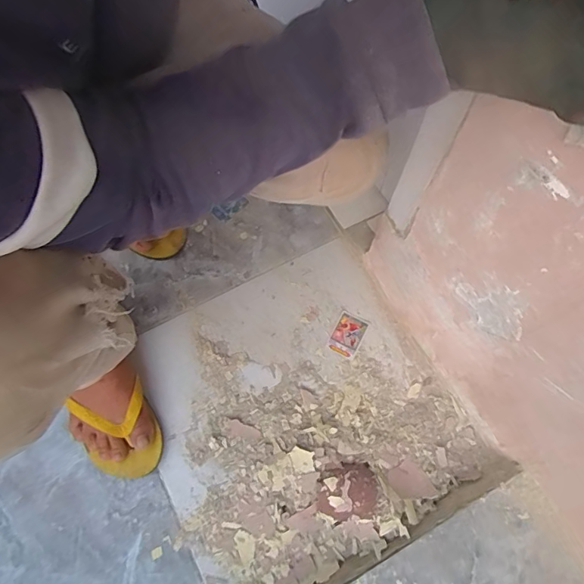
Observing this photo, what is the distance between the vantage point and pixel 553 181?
1.002 feet

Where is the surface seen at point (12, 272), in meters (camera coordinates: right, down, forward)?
(-0.156, -0.011, 0.243)

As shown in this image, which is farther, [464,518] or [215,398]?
[215,398]

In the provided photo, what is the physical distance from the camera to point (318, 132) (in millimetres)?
295

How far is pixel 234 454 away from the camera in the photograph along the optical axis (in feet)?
1.951

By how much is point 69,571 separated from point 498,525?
0.534 m

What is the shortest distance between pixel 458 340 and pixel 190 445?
38.2cm

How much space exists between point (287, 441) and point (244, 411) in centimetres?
7.4

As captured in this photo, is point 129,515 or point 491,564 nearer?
point 491,564

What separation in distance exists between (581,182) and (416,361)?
0.392 metres

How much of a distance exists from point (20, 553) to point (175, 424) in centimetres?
24.7

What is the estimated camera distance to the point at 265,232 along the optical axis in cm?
71.2

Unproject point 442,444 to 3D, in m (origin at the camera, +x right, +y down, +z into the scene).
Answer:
(0.202, 0.205, 0.587)

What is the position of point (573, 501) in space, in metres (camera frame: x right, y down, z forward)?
(0.316, 0.235, 0.489)

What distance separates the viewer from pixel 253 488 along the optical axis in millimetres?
575

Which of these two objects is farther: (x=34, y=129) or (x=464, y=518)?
(x=464, y=518)

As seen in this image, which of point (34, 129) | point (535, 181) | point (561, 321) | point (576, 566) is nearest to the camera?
point (34, 129)

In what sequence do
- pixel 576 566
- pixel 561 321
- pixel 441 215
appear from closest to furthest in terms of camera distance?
pixel 561 321
pixel 441 215
pixel 576 566

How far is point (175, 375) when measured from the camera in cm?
63.1

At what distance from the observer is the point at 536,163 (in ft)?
1.022

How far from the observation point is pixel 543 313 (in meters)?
0.388

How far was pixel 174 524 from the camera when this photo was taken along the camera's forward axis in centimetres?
56.7

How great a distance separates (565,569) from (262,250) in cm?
56.8
